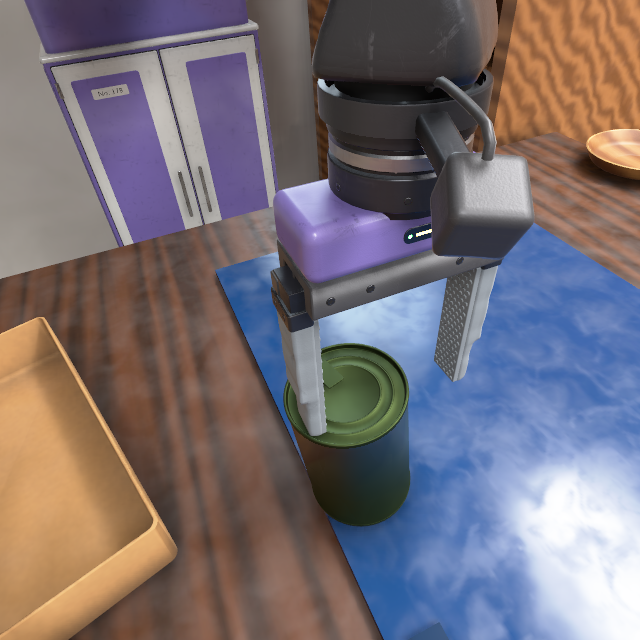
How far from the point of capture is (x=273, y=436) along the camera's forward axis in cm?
46.4

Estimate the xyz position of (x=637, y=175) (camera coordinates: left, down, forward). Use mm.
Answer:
(-524, -239, 765)

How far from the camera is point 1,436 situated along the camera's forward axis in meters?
0.481

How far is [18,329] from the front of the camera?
523 mm

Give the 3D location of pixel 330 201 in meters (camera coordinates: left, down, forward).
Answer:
(-0.005, -0.053, 0.206)

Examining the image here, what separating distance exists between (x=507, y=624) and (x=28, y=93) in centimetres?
186.2

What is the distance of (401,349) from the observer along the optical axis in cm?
52.8

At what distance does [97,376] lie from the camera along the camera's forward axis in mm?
539

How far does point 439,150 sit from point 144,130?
1.192m

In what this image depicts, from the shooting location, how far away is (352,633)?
33.6 centimetres

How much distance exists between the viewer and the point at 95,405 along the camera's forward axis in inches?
18.56

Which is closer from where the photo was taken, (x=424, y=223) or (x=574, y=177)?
(x=424, y=223)

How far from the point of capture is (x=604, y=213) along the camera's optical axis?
2.387 feet

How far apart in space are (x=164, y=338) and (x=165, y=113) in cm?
81.2

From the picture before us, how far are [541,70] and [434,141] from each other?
93.0 cm

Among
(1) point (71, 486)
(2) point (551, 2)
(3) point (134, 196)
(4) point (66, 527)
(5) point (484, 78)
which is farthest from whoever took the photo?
(3) point (134, 196)

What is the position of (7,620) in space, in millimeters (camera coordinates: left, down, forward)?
(239, 230, 354)

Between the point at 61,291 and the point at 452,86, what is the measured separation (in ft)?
2.187

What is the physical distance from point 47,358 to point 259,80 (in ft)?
3.078

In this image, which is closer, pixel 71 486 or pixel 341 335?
pixel 71 486

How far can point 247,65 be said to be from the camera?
3.820 feet

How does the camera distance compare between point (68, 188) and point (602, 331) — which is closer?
point (602, 331)

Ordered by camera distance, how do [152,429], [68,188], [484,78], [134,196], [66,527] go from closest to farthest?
[484,78]
[66,527]
[152,429]
[134,196]
[68,188]
